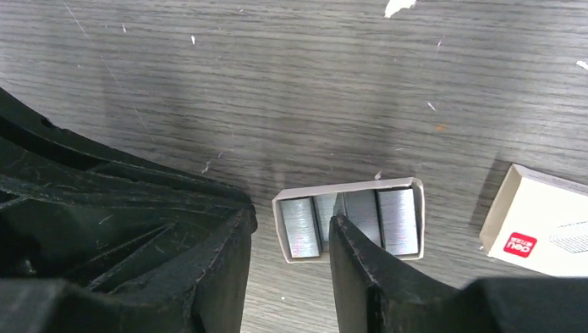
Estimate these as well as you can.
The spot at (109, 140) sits 18 centimeters from the camera.
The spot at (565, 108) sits 12 centimeters from the camera.
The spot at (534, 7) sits 12 centimeters from the camera.
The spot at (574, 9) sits 11 centimeters from the camera.
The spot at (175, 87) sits 16 centimeters from the camera.
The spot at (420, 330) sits 5 centimeters from the camera.
